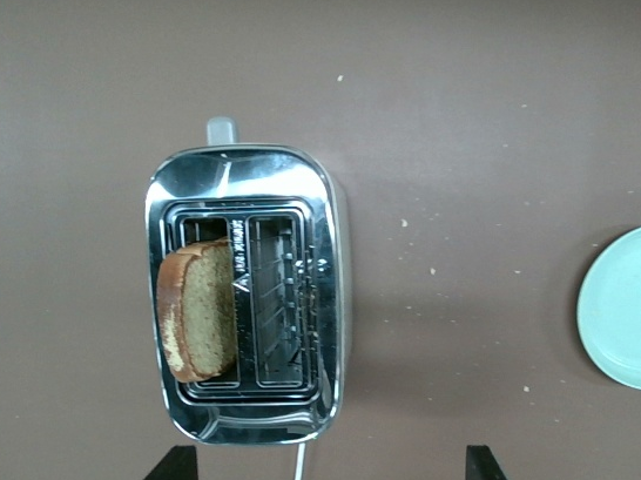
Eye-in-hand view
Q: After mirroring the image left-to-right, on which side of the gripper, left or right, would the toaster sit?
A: right
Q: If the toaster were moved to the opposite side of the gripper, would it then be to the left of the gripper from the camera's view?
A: no
